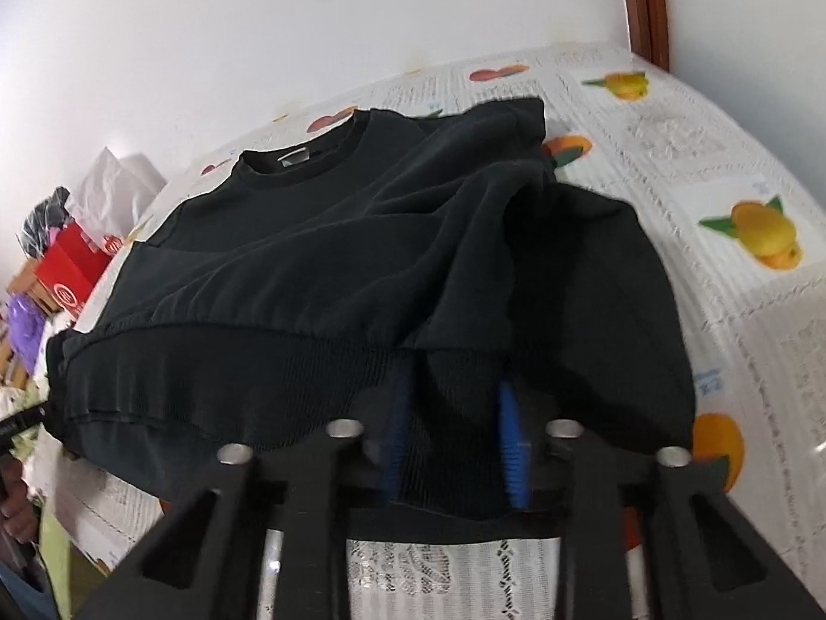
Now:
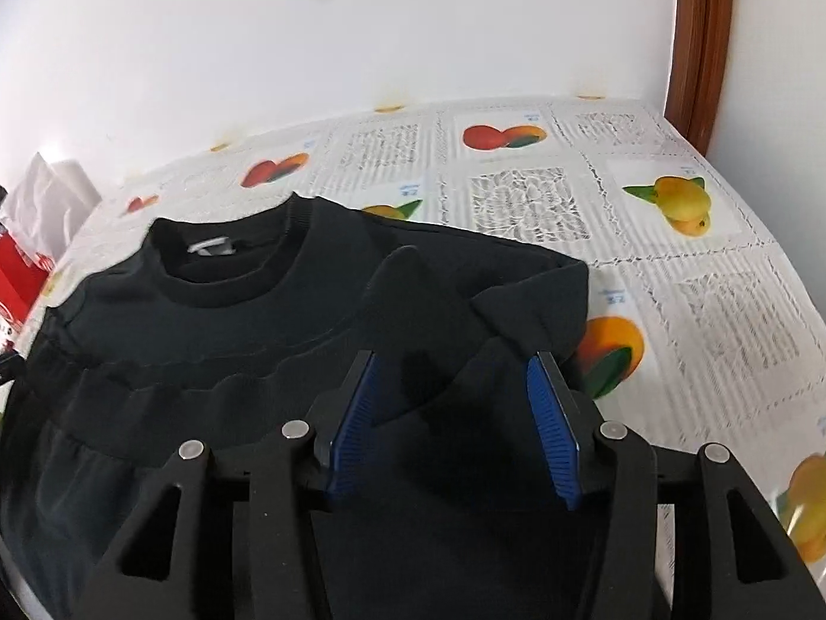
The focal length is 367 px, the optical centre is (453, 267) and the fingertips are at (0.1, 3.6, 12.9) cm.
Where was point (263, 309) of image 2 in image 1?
[338, 170]
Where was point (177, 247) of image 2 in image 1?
[263, 166]
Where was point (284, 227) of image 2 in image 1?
[351, 125]
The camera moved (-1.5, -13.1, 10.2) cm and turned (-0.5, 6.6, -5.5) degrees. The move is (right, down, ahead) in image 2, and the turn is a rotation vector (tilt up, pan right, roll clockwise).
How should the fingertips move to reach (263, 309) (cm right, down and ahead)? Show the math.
In image 1: (338, 170)
Lens distortion: too large to triangulate
Depth: about 20.7 cm
Right of the camera: about -11.9 cm
Down from the camera: about 2.6 cm
From the fingertips = (right, down, depth) - fingertips = (-11.9, 2.6, 20.7) - (0.1, 3.6, 12.9) = (-12.0, -1.0, 7.8) cm
Between the fingers? no
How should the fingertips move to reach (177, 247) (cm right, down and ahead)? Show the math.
In image 1: (263, 166)
Lens distortion: too large to triangulate
Depth: about 24.7 cm
Right of the camera: about -23.5 cm
Down from the camera: about -1.7 cm
From the fingertips = (right, down, depth) - fingertips = (-23.5, -1.7, 24.7) - (0.1, 3.6, 12.9) = (-23.6, -5.3, 11.8) cm
Between the fingers? no
